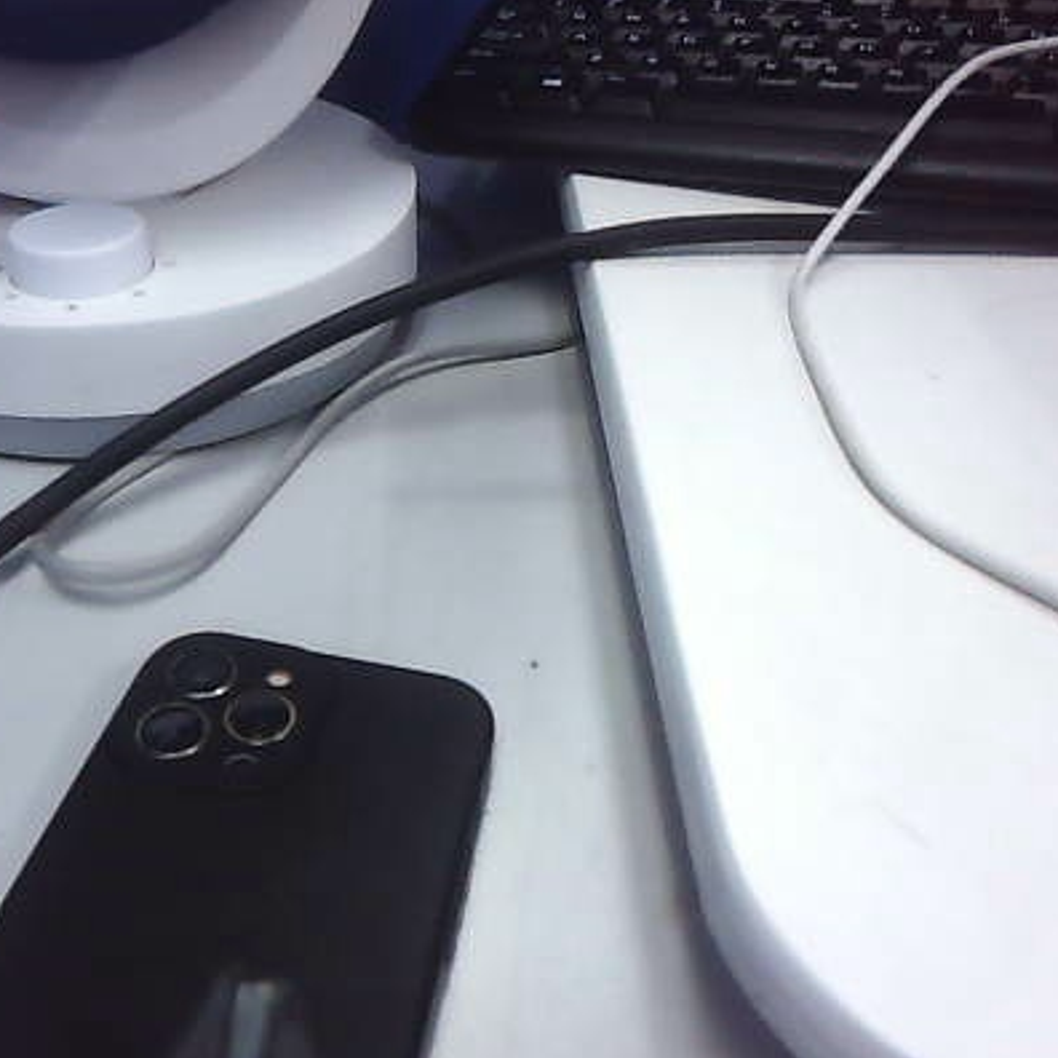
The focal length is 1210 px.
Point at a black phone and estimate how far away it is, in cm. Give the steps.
Position in the image: (271, 858)
Opposite edges: (15, 884), (447, 970)
Apparent size = √((447 − 15)² + (970 − 884)²) = 440 px
Physical size ≈ 8.0 cm
Distance from the camera = focal length × physical size / apparent size = 1210 × 8.0 / 440 = 22.0 cm
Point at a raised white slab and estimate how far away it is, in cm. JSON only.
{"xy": [883, 752], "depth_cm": 20.0}
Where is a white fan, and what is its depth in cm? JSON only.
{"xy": [94, 241], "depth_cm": 33.9}
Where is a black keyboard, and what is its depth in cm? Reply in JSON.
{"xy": [776, 68], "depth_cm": 39.7}
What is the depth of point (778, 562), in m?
0.24
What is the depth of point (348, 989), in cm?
20.6
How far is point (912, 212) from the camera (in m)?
0.35
